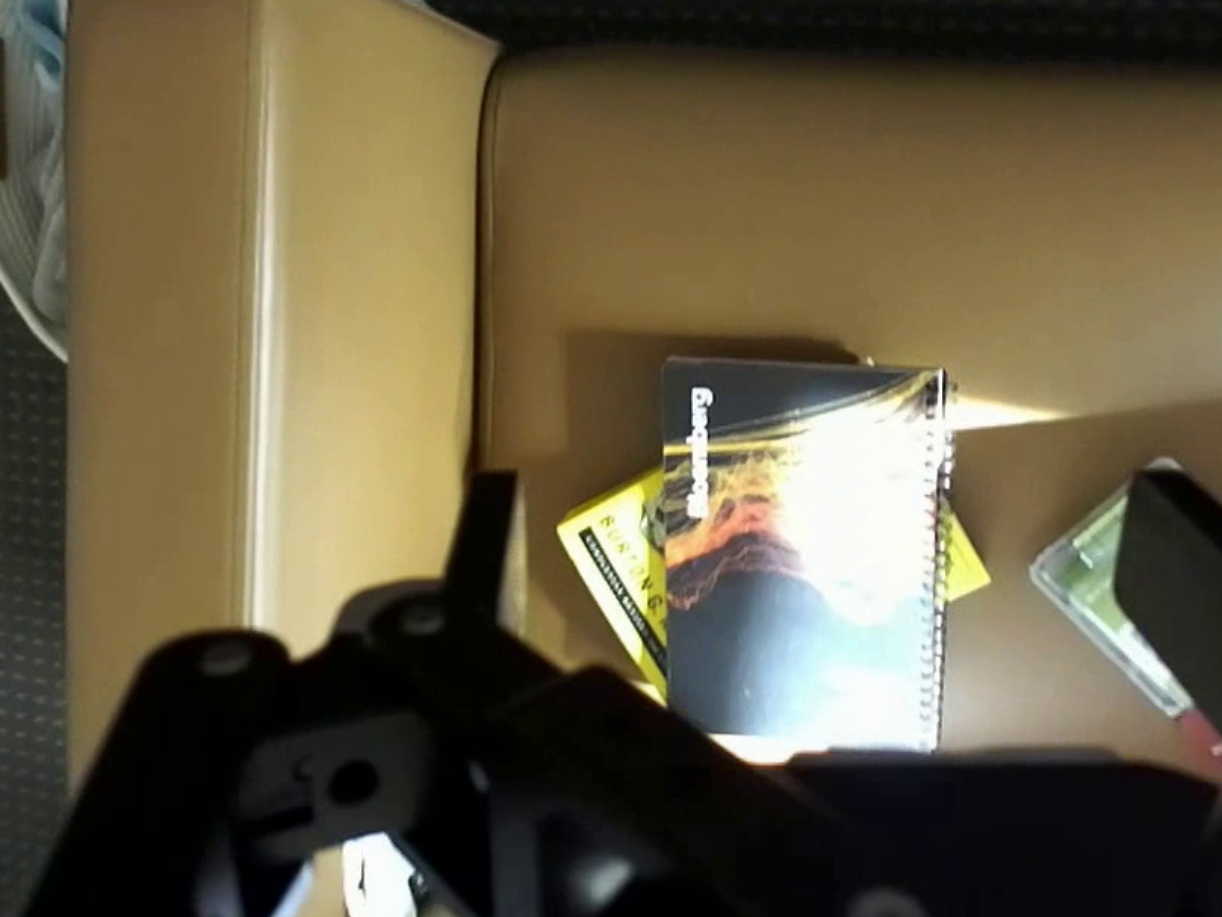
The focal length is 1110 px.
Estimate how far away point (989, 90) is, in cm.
63.3
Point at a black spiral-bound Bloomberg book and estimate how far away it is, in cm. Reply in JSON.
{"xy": [806, 447], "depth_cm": 60.6}
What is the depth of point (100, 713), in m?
0.518
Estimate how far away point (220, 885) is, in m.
0.082
